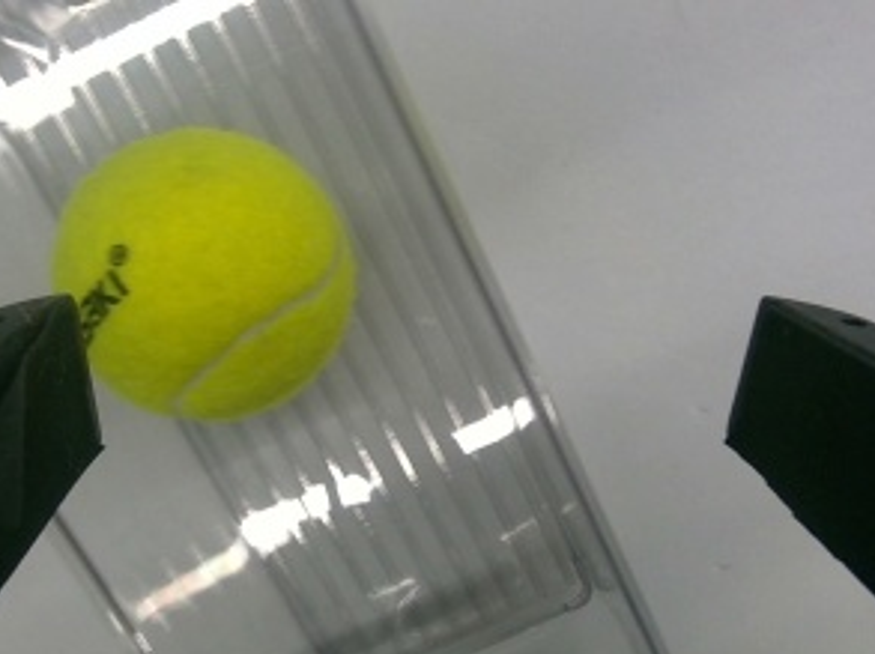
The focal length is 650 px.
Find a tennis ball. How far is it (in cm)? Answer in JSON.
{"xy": [201, 261], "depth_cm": 12.0}
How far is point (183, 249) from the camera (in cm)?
12.0
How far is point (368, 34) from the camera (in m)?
0.175
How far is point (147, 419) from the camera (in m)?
0.196
